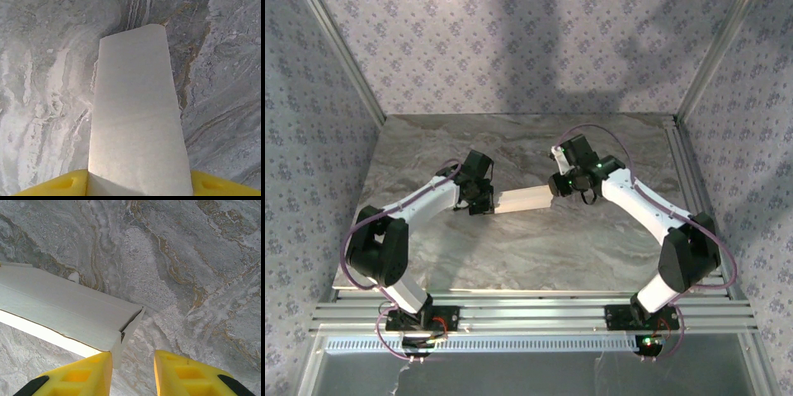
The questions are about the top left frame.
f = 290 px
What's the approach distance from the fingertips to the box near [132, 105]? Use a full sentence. The remaining forward travel before the fingers are even with the box near [132, 105] is 1.6 centimeters.
